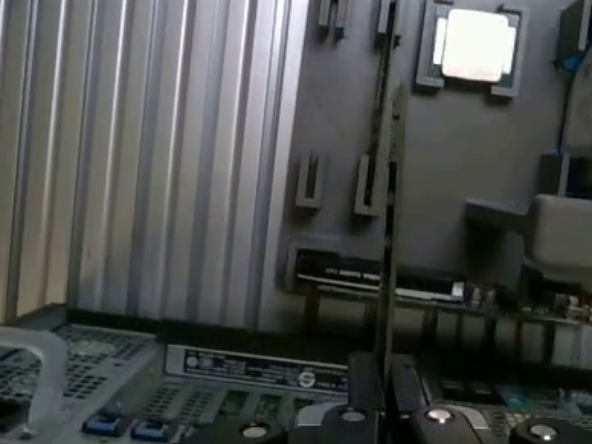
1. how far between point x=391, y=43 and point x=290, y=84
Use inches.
2.9 inches.
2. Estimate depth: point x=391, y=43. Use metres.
0.350 metres.
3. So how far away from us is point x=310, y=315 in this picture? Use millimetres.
397 millimetres.
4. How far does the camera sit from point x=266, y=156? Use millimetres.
394 millimetres.
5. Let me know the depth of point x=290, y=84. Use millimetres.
391 millimetres.
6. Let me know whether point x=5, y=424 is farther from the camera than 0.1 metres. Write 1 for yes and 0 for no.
1
